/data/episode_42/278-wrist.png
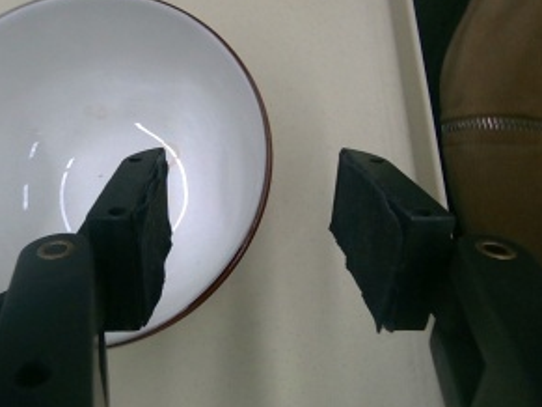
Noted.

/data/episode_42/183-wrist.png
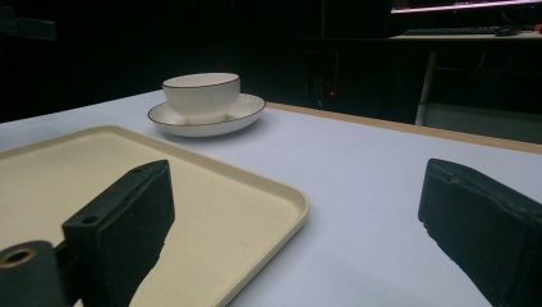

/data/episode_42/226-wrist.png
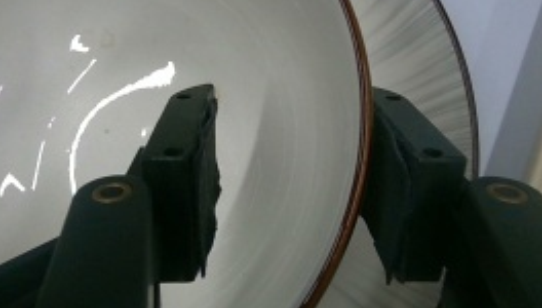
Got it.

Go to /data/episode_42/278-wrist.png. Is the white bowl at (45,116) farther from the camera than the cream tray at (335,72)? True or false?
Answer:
false
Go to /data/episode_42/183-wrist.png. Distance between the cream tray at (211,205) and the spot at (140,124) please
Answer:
The distance is about 28.6 cm.
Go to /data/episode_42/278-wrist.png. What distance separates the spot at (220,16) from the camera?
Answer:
It's 20.4 cm away.
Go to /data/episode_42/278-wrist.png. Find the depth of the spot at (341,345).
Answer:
Close to 17.6 cm.
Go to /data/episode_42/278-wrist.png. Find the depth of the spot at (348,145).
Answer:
19.4 cm or so.
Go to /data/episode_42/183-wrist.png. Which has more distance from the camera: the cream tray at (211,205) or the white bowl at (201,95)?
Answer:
The white bowl, I'd say.
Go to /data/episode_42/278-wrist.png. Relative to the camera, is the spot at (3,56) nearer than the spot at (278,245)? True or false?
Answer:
true
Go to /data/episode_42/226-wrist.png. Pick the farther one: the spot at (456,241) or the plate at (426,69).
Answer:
That would be the plate at (426,69).
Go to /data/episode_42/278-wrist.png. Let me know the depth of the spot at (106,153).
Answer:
Looks like 17.5 cm.
